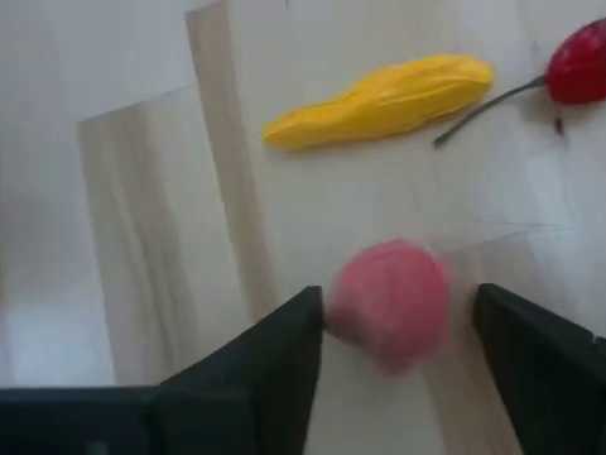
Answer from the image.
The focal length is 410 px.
Is it wrong to say the pink ball isn't to the left of the small red fruit at x=596, y=63?
yes
To tow the pink ball over to the small red fruit at x=596, y=63, which way should the robot drag it, right or left?
right
